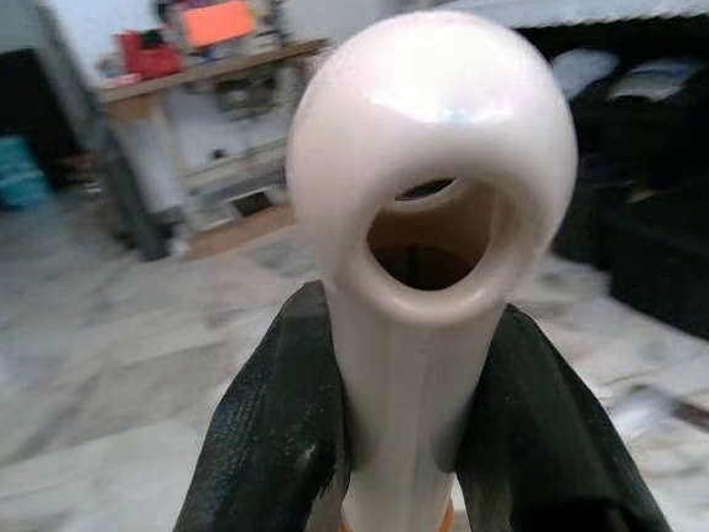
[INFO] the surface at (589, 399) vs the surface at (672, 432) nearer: The surface at (589, 399).
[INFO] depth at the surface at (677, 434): 35.7 inches.
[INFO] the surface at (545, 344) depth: 3.0 inches.
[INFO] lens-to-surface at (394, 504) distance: 3.3 inches.
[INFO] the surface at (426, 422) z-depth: 2.7 inches.
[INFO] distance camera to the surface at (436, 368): 2.5 inches.
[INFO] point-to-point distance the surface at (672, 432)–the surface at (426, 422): 41.5 inches.
